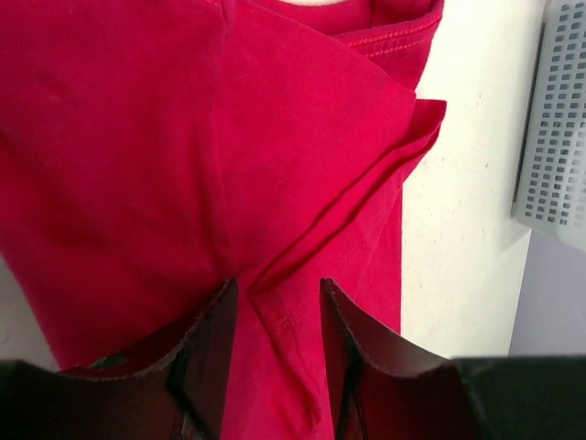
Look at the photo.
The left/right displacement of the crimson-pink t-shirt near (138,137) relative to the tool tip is 41 millimeters left.
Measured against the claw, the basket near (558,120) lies right.
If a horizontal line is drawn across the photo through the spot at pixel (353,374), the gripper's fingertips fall above it.
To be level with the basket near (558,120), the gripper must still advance 285 millimeters.
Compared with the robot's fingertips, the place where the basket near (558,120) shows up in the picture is higher.
